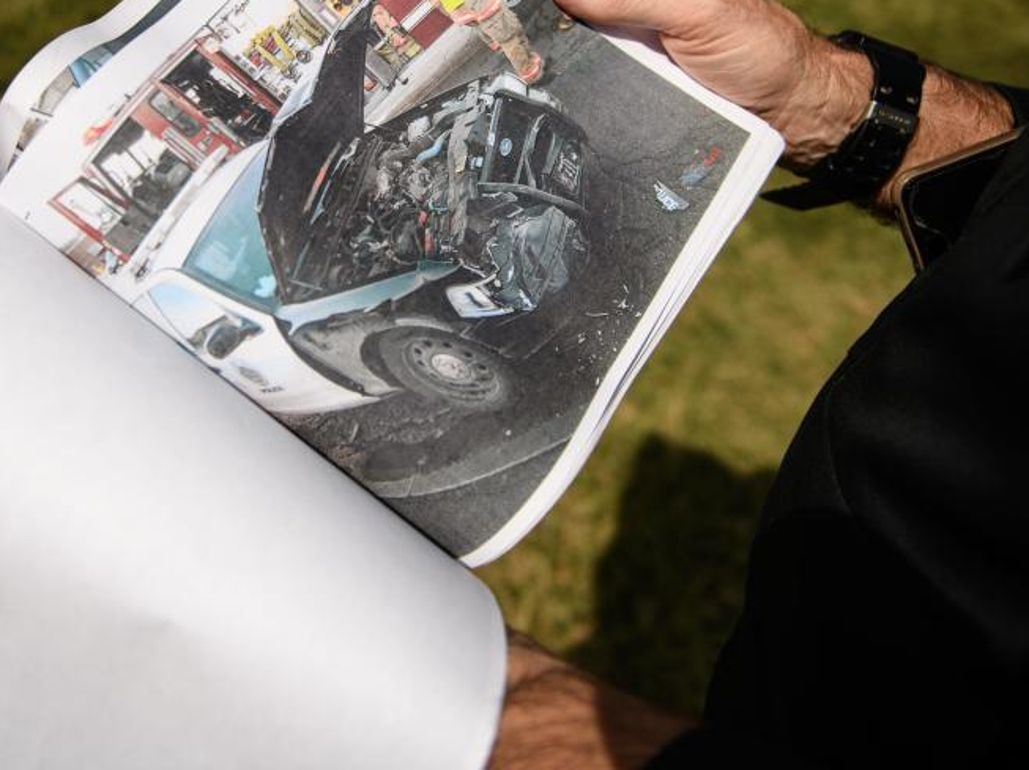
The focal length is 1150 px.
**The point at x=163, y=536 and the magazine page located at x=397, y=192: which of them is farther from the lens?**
the magazine page located at x=397, y=192

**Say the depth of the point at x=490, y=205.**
about 45.4 centimeters

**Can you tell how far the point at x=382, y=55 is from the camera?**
about 45.5 centimeters

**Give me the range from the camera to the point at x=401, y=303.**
about 43.8 centimeters

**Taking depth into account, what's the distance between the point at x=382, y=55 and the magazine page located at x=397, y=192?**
about 5.6 centimeters

